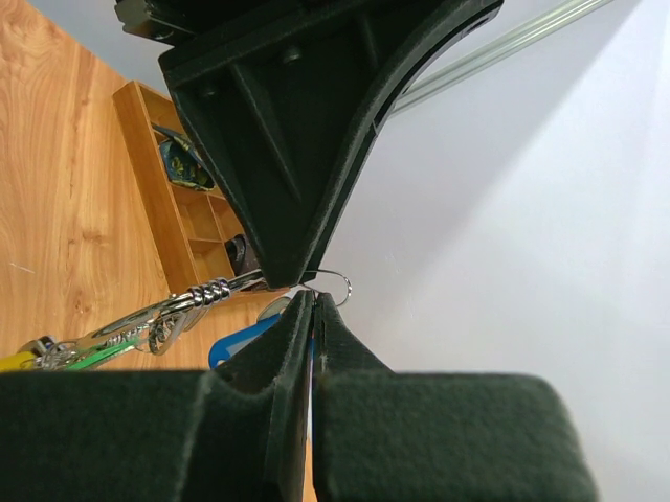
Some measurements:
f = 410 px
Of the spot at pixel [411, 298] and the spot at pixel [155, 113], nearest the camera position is the spot at pixel [155, 113].
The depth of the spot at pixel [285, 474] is 6.6 centimeters.
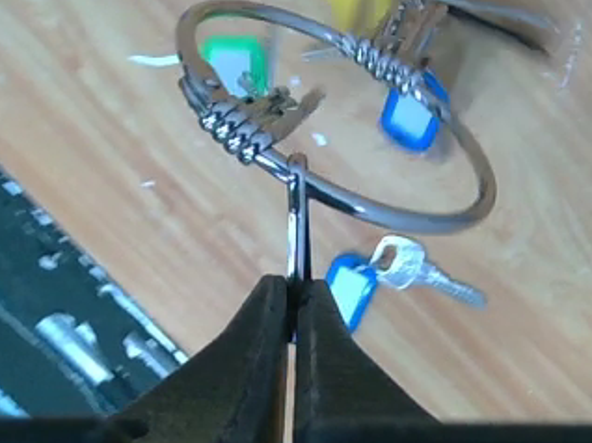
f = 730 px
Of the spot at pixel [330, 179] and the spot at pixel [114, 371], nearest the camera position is the spot at pixel [330, 179].
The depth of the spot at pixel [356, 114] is 29.3 centimeters.
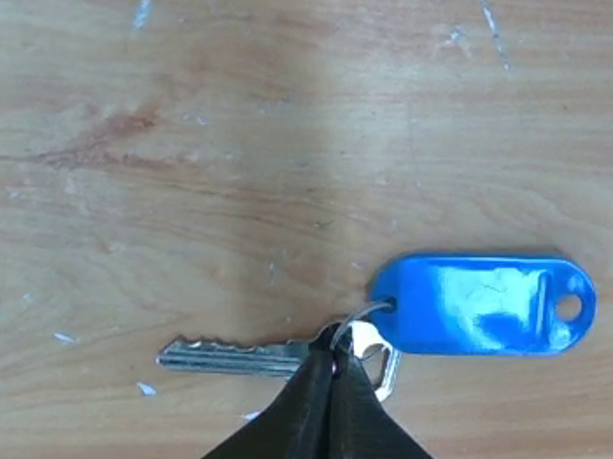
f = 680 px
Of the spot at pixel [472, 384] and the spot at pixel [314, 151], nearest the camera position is the spot at pixel [314, 151].
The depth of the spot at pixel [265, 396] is 15.6 centimeters.
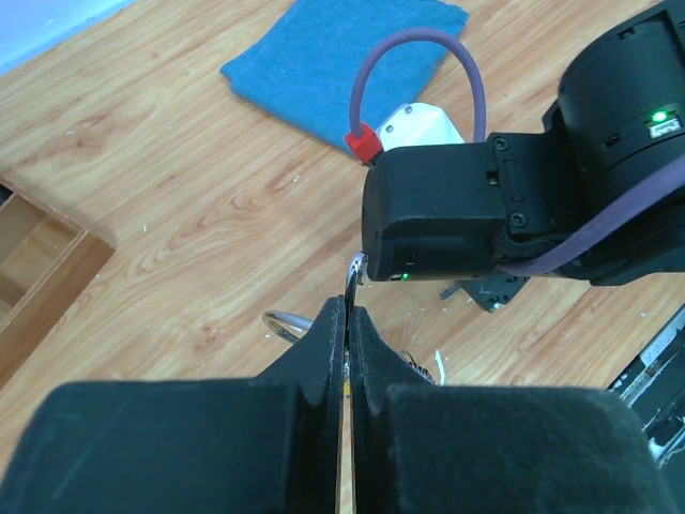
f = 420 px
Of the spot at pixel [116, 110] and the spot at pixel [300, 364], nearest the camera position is the spot at pixel [300, 364].
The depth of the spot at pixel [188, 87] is 49.3 centimeters.
